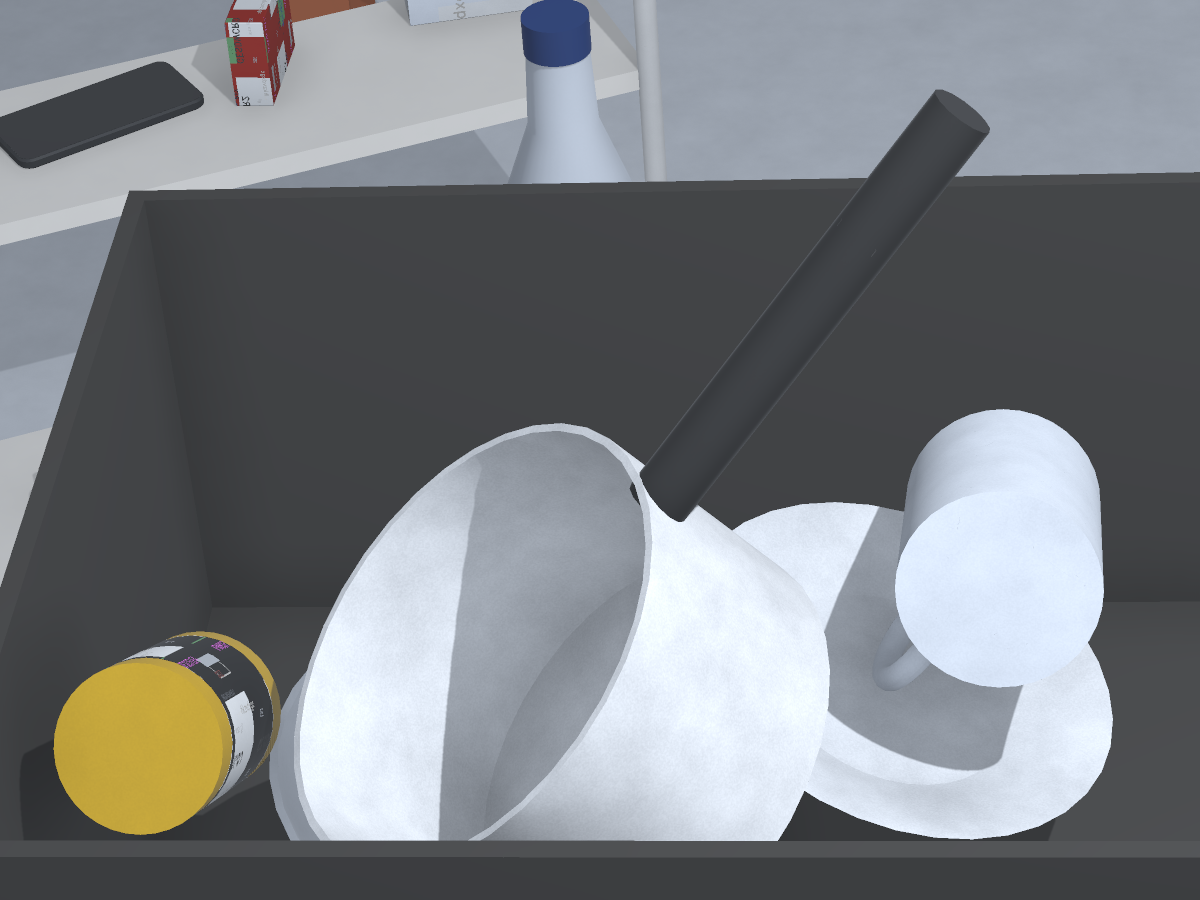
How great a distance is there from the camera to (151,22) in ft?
11.12

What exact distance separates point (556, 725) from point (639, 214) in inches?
9.68

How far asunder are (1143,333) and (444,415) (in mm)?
298

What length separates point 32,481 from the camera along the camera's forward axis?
9.104ft

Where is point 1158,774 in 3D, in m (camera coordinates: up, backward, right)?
(-0.134, -1.453, 0.231)

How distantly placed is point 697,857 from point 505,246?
0.41 m

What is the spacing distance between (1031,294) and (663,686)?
0.37 m

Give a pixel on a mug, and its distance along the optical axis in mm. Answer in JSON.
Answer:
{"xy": [996, 555], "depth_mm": 1312}

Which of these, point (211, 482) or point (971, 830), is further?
point (211, 482)

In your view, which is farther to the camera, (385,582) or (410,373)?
(410,373)

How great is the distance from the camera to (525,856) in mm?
1121

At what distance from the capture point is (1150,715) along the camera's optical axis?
148.2 cm

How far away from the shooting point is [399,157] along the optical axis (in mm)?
3162

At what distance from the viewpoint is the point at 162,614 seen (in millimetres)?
1479

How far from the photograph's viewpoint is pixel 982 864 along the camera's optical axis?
1.11 metres

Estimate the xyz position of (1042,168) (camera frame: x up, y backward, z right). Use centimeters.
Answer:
(24.6, -307.8, 38.7)

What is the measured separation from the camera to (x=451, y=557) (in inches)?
50.54

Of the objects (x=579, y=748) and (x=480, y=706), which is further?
(x=480, y=706)
